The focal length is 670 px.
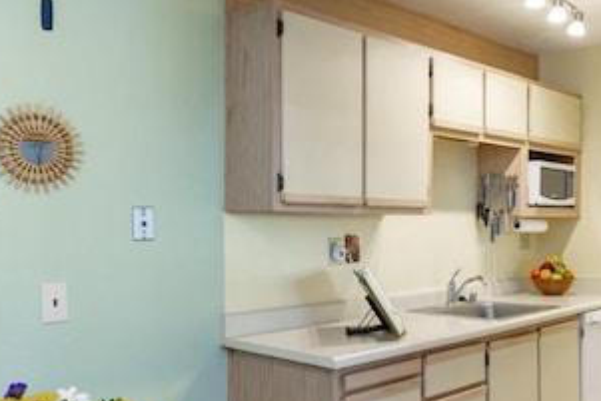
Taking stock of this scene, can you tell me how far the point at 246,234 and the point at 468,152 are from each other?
1.57 metres

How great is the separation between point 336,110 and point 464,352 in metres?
1.08

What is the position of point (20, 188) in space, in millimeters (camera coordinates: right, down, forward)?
(-824, -33, 2133)

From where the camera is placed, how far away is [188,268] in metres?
2.49

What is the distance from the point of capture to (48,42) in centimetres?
221

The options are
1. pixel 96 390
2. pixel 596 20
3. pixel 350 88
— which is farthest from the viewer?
pixel 596 20

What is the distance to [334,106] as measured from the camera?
8.54 ft

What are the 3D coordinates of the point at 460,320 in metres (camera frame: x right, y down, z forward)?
(0.71, 0.53, 2.88)

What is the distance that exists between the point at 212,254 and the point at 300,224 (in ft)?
1.48

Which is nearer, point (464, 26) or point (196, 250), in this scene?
point (196, 250)

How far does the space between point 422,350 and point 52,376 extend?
1235mm

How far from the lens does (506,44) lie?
153 inches

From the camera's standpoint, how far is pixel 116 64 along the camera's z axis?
2357mm

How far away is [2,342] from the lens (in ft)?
6.81

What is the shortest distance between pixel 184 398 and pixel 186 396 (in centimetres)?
1

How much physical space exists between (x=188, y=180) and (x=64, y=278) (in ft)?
1.80

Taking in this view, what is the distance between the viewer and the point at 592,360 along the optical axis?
331cm

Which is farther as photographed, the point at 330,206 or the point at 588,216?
the point at 588,216

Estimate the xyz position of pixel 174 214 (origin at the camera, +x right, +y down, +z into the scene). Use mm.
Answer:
(-438, 52, 2467)

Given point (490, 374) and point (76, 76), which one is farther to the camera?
point (490, 374)

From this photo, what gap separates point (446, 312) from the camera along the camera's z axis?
129 inches

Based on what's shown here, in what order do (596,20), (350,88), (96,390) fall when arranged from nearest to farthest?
(96,390) → (350,88) → (596,20)

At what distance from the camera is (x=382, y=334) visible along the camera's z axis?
2618 mm
